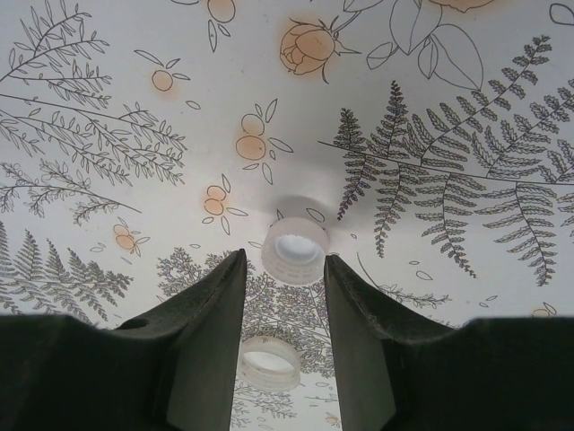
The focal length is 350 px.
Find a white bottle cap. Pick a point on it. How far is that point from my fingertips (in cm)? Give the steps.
Where the fingertips would meet: pixel (284, 259), depth: about 14.9 cm
White bottle cap: pixel (295, 250), depth: about 16.6 cm
Ahead = object depth - fingertip depth = 16.6 - 14.9 = 1.7 cm
Right of the fingertips: about 0.5 cm
Down from the fingertips: about -0.2 cm
Total distance = sqrt(ahead^2 + right^2 + down^2) = sqrt(1.7^2 + 0.5^2 + (-0.2)^2) = 1.8 cm
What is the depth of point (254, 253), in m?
0.178
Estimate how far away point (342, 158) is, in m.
0.142
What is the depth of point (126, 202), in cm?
17.5
